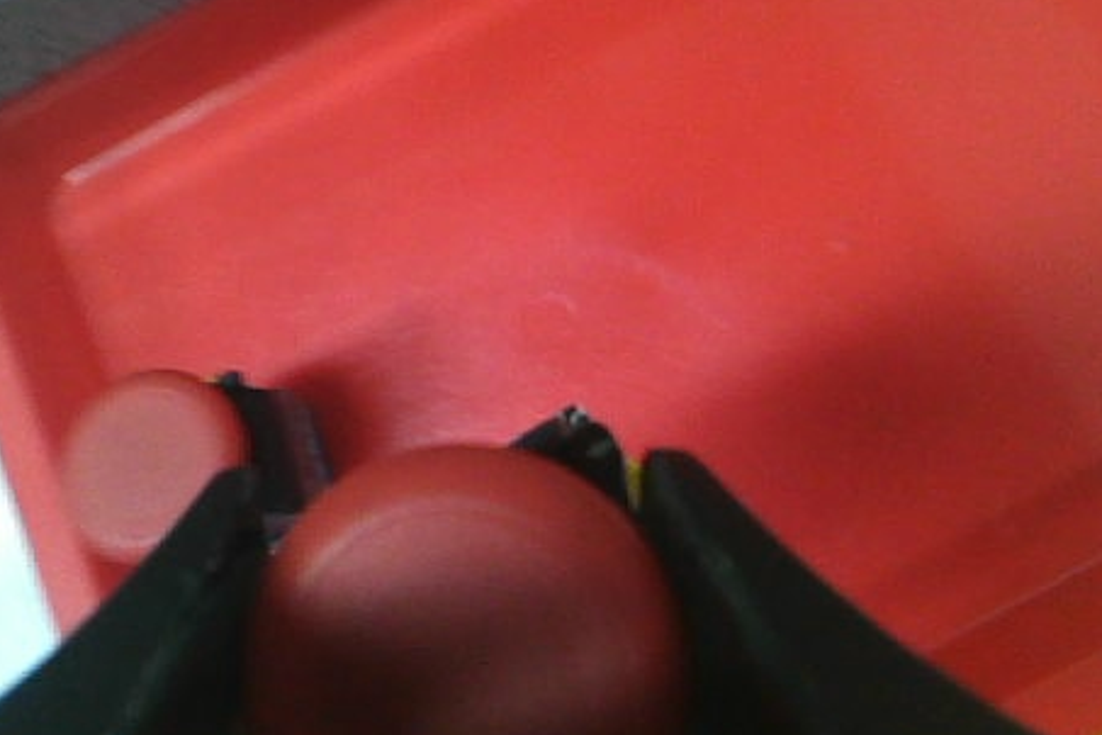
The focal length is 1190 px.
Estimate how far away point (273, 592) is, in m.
0.093
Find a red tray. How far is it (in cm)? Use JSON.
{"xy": [718, 86], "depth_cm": 31.9}
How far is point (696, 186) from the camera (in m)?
0.312
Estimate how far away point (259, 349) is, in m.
0.326
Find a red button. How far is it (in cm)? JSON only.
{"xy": [468, 658], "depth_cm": 8.8}
